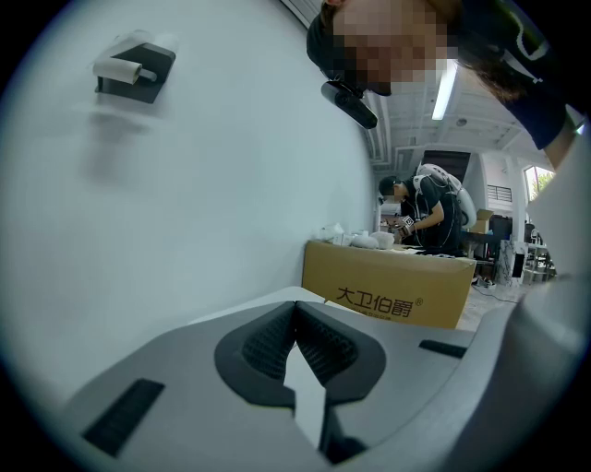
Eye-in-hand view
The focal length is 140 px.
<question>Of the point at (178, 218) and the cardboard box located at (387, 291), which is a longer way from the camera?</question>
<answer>Of the point at (178, 218) and the cardboard box located at (387, 291), the one farther from the camera is the cardboard box located at (387, 291).</answer>
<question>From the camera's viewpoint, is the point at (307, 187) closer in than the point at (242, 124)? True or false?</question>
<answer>false</answer>
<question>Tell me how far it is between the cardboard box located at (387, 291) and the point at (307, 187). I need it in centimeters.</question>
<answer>The actual distance between the cardboard box located at (387, 291) and the point at (307, 187) is close to 68.0 cm.</answer>
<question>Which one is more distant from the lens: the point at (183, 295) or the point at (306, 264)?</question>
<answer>Comparing the point at (306, 264) and the point at (183, 295), the more distant object is the point at (306, 264).</answer>
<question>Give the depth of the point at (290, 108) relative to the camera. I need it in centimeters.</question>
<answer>The photo places the point at (290, 108) at a depth of 60.5 cm.</answer>
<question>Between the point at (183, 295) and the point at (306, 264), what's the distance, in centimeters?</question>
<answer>The 3D distance between the point at (183, 295) and the point at (306, 264) comes to 61.1 cm.</answer>
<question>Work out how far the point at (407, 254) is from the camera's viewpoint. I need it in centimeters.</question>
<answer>The distance between the lens and the point at (407, 254) is 50.7 cm.</answer>
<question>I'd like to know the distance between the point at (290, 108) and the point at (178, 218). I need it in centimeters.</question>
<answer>The direct distance between the point at (290, 108) and the point at (178, 218) works out to 76.5 cm.</answer>
